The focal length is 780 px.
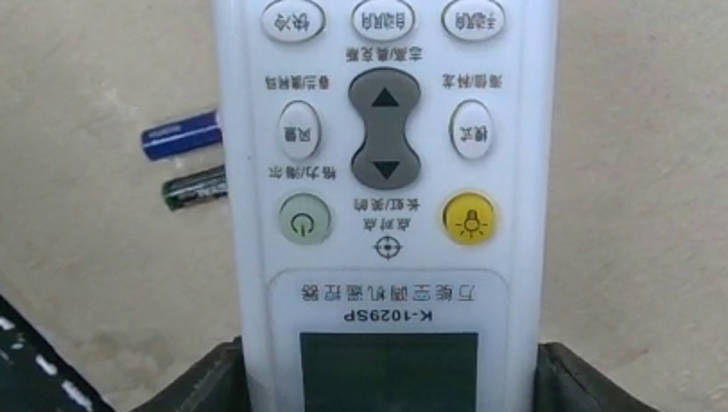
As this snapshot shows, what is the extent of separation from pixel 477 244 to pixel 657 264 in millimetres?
128

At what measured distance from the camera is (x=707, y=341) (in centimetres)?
22.3

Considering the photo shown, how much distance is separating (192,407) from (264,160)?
36 mm

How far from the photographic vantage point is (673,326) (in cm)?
22.5

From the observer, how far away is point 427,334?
123 mm

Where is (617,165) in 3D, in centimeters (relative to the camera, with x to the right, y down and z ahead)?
(7.4, -1.2, 22.4)

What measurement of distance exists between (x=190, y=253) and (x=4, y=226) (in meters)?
0.067

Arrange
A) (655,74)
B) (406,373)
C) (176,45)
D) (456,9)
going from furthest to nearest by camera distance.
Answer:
(176,45) > (655,74) > (406,373) > (456,9)

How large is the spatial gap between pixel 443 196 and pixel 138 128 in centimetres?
16.4

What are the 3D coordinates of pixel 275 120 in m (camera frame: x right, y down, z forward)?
(-0.012, -0.012, 0.112)

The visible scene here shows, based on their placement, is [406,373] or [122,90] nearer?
[406,373]

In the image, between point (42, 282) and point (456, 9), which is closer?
point (456, 9)

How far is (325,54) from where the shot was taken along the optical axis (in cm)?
10.8

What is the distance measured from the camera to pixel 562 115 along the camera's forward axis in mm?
226

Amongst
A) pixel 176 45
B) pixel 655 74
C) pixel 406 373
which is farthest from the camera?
pixel 176 45

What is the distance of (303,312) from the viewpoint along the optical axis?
0.123m

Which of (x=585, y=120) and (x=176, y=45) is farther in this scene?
(x=176, y=45)

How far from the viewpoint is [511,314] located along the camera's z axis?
0.121m

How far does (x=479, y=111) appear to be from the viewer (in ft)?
0.357

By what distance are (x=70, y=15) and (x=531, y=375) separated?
19.8cm

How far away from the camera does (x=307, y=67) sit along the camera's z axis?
109 millimetres

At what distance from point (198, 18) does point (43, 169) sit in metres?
0.073

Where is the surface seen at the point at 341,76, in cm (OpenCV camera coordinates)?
(-0.3, -1.8, 10.9)
